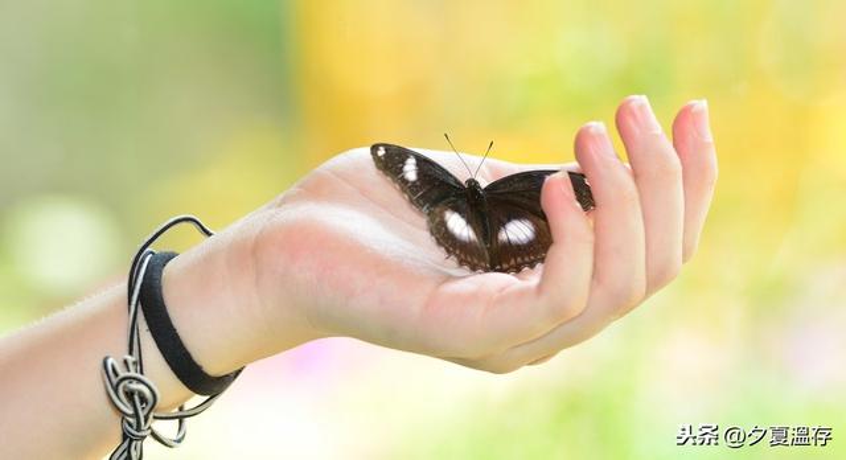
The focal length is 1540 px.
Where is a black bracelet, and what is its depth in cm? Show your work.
Pixel: (172, 336)
Edges: (147, 265), (205, 394)
Span in pixels = sqrt((205 - 147)^2 + (394 - 265)^2) = 141 px
Real span ≈ 5.1 cm
Depth = focal length * real span / span in pixels = 1540 * 5.1 / 141 = 55.7 cm
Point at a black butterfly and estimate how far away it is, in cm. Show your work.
Pixel: (479, 209)
Edges: (370, 153), (550, 238)
Span in pixels = sqrt((550 - 370)^2 + (238 - 153)^2) = 199 px
Real span ≈ 7.2 cm
Depth = focal length * real span / span in pixels = 1540 * 7.2 / 199 = 55.7 cm
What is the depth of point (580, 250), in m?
0.470
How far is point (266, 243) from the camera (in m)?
0.544
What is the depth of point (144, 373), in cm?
54.7
